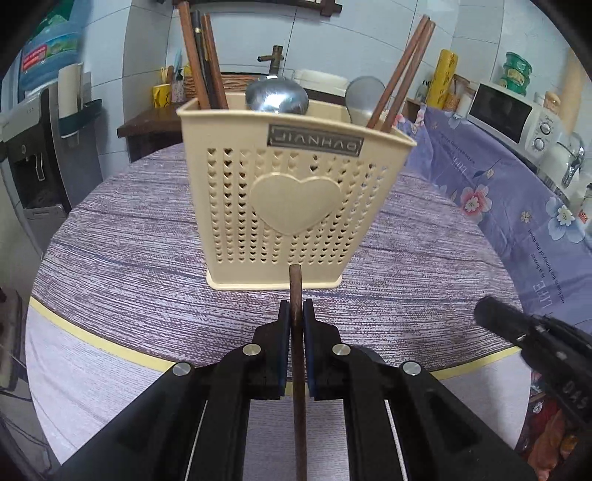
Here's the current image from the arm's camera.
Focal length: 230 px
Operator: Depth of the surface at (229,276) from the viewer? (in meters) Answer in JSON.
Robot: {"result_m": 0.191}
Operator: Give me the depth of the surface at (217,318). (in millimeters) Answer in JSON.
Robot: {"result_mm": 177}
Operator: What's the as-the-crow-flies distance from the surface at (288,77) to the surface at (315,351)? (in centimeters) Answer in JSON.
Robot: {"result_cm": 116.4}
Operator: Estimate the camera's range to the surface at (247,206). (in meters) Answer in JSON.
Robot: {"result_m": 0.137}
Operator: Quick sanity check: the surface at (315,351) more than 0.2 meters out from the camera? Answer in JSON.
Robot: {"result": false}
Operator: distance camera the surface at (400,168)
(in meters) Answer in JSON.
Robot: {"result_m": 0.129}
